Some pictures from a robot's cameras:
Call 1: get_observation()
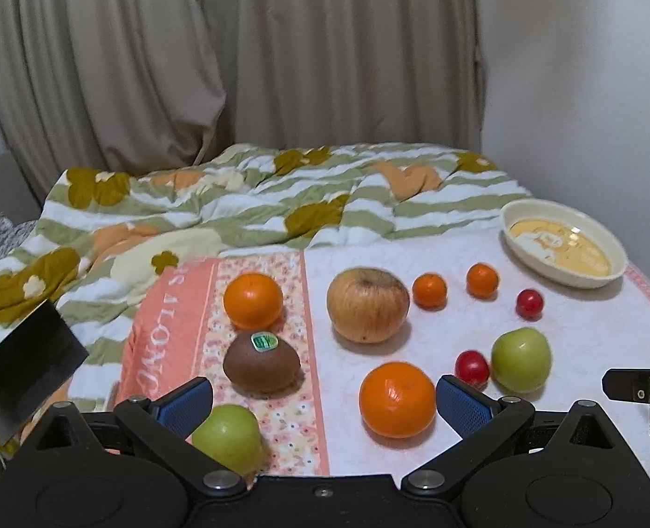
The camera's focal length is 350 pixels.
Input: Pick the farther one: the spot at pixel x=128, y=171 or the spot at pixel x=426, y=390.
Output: the spot at pixel x=128, y=171
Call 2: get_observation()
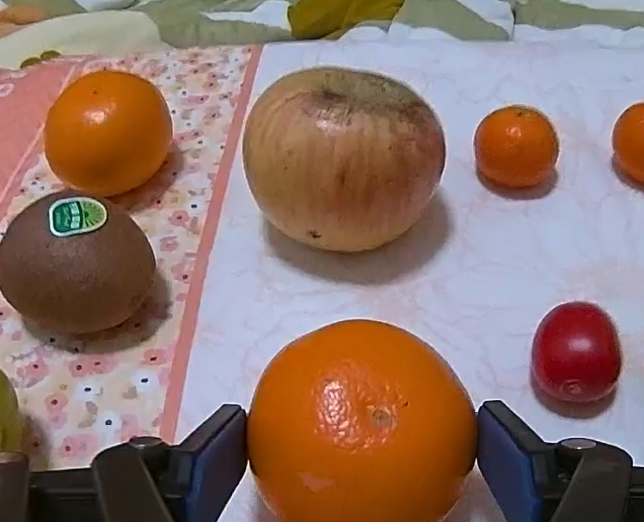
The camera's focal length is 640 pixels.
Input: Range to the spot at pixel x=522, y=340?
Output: around 212 millimetres
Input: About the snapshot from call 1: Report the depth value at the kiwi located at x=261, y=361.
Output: around 261 millimetres
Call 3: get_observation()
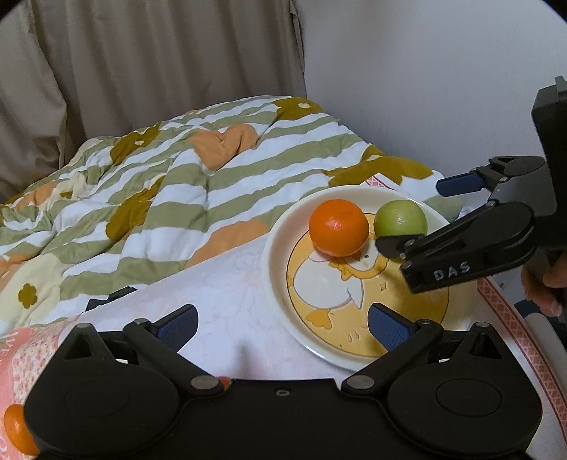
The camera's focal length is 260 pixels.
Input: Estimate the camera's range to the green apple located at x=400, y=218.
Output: around 227 millimetres
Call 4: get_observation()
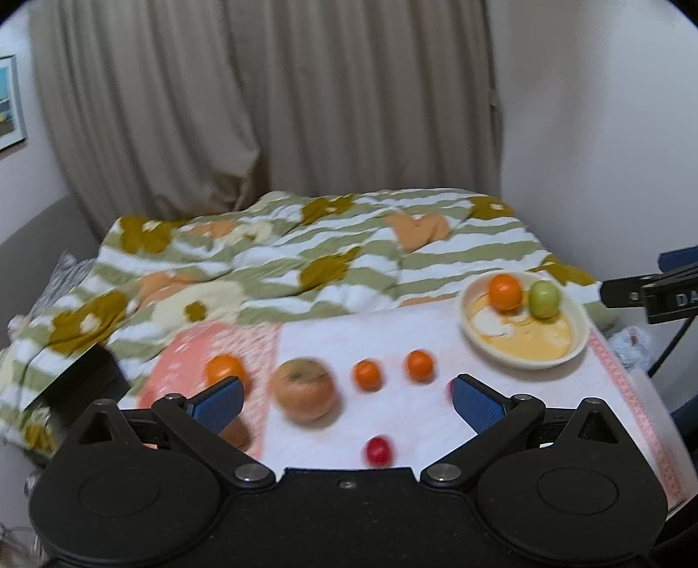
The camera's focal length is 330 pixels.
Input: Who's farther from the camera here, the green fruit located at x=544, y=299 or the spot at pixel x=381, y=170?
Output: the spot at pixel x=381, y=170
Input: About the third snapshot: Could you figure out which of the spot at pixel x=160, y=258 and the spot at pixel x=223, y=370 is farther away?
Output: the spot at pixel x=160, y=258
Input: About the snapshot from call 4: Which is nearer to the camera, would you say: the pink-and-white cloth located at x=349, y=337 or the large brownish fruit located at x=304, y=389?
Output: the large brownish fruit
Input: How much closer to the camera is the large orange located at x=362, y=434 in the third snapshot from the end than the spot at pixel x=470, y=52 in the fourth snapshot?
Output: 931 millimetres
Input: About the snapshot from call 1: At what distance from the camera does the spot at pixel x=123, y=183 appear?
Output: around 955 millimetres
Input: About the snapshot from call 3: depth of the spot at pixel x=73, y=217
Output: around 595 millimetres
